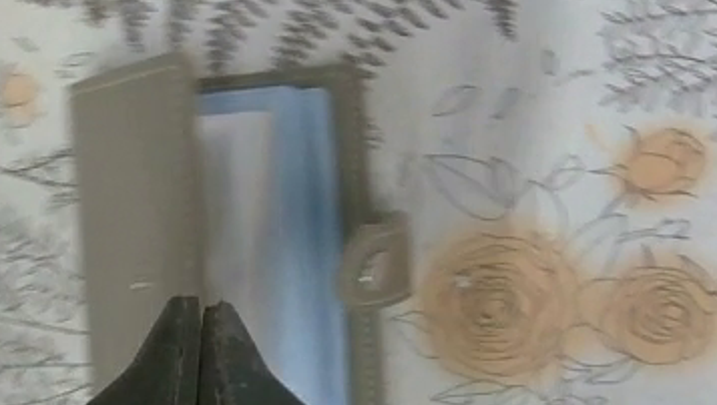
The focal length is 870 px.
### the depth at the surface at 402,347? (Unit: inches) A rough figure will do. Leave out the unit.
10

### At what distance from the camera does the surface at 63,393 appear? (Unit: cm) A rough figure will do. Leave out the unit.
25

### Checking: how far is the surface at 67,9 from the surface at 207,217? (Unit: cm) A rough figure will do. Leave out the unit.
8

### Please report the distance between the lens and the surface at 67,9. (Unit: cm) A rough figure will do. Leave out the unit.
25

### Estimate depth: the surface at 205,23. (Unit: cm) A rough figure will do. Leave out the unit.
25

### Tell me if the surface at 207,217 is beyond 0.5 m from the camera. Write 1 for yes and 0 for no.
0

